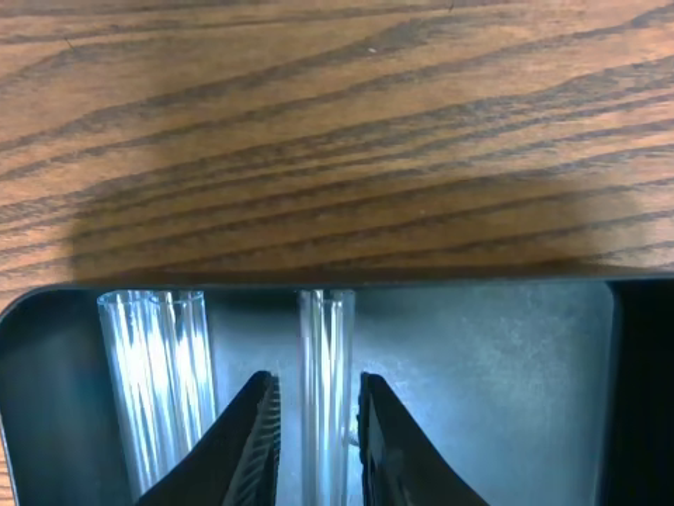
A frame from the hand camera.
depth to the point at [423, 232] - 15 cm
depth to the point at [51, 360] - 13 cm
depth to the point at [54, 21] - 14 cm
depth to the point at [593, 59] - 14 cm
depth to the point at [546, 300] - 15 cm
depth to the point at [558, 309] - 15 cm
